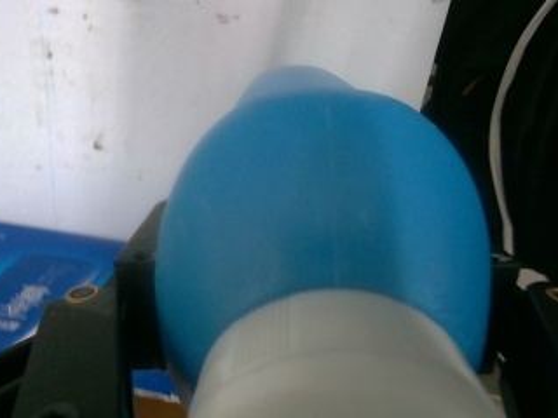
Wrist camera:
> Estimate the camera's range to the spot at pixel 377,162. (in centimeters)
7 cm
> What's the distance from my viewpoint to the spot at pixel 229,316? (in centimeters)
6 cm
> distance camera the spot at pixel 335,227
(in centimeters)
6 cm
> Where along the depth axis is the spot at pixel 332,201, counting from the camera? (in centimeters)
7 cm
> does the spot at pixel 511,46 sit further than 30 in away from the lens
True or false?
false
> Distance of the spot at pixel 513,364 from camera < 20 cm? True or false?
true
